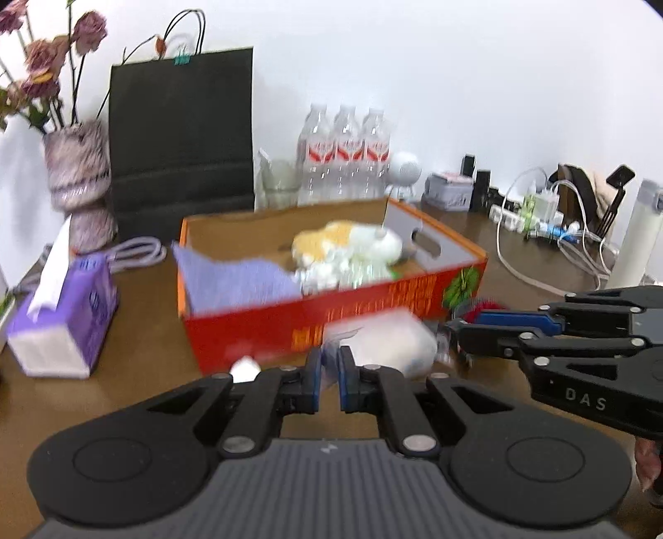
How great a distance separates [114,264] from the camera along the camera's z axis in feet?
1.317

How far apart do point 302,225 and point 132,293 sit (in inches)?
10.55

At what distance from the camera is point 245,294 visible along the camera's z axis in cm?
30.7

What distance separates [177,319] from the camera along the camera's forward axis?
0.320 meters

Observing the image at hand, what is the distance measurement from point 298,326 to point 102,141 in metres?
0.509

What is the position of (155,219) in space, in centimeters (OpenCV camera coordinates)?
(-30.0, -10.0, 46.6)

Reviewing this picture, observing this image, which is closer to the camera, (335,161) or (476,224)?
(335,161)

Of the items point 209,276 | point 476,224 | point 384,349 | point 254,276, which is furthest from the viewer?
point 476,224

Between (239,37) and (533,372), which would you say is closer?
(533,372)

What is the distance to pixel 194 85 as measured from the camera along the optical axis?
397 millimetres

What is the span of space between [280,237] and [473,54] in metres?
0.711

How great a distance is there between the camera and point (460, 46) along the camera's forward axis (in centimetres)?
57.6

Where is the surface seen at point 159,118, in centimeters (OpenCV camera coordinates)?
(-27.6, -25.8, 39.8)

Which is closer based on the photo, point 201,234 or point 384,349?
point 384,349

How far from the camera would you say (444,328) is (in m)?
0.309

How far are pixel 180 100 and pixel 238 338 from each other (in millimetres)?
406

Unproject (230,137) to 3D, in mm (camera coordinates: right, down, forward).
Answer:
(-164, -231, 456)

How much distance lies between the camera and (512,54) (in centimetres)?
61.2

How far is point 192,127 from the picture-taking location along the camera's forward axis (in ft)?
1.400

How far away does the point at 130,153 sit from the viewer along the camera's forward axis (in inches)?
15.79

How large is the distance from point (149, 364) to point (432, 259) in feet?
1.247

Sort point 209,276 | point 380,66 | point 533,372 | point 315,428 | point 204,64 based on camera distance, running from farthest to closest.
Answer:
point 380,66 → point 204,64 → point 209,276 → point 315,428 → point 533,372

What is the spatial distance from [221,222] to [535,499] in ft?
1.440
